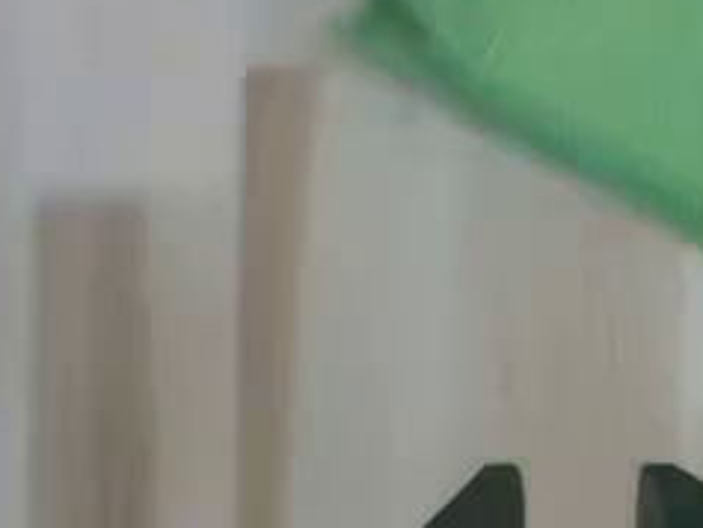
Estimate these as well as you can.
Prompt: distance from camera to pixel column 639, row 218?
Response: ~0.184 m

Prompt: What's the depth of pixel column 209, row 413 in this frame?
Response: ~0.200 m

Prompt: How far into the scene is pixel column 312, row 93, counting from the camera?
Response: ~0.200 m

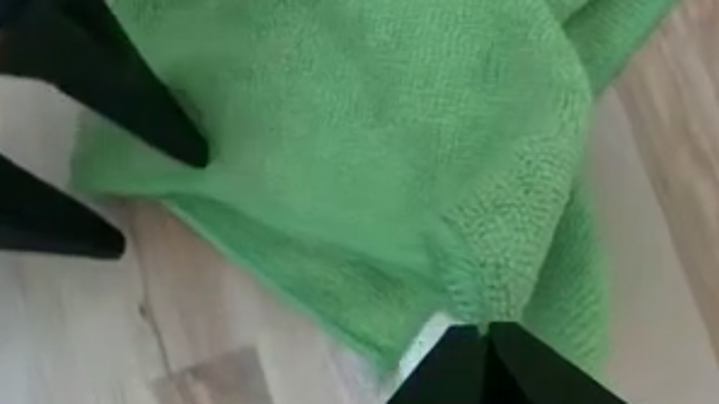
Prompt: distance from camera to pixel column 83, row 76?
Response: ~0.207 m

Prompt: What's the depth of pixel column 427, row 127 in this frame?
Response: ~0.237 m

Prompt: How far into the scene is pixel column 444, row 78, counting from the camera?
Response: ~0.238 m

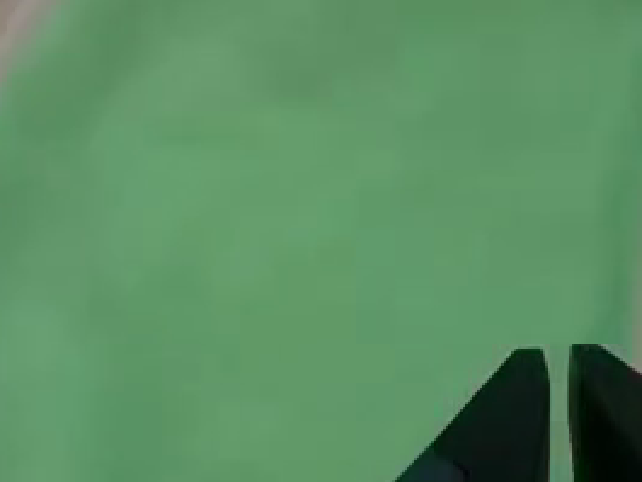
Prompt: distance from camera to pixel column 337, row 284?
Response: ~0.227 m

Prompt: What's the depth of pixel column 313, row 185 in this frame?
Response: ~0.244 m

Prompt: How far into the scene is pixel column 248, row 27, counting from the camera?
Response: ~0.276 m

